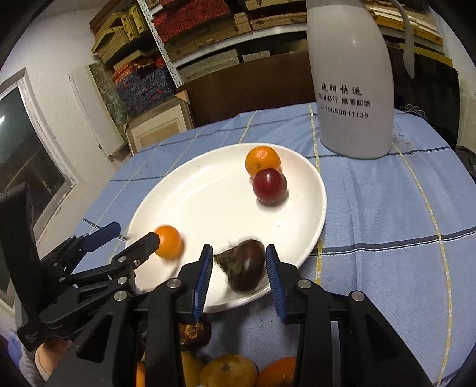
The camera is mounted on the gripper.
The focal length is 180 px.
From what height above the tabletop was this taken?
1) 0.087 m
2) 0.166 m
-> 2
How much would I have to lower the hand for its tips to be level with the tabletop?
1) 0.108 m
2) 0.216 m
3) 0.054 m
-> 3
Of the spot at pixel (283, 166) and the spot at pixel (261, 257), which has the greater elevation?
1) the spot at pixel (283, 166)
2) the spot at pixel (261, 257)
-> 2
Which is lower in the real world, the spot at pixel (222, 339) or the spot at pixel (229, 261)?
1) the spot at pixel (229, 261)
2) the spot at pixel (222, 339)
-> 2
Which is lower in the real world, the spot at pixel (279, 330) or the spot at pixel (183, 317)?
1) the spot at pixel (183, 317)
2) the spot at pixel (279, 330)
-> 2
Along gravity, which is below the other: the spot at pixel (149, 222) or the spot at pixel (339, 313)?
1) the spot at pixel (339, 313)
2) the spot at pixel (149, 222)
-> 2
